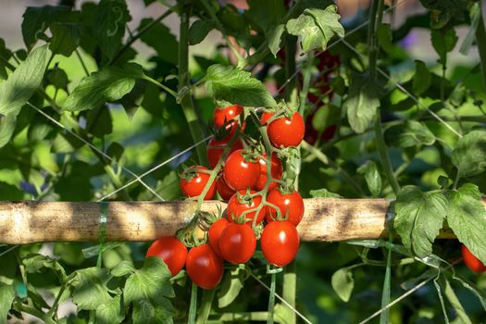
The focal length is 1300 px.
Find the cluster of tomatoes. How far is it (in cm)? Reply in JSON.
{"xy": [243, 197], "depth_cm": 96.3}
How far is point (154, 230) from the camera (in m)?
1.01
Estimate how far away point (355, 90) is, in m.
1.14
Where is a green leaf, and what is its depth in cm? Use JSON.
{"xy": [103, 87], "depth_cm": 98.7}
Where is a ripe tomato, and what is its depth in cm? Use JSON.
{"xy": [280, 243], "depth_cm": 96.7}
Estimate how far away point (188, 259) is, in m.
1.00
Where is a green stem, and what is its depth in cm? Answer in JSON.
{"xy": [185, 82], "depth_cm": 107.8}
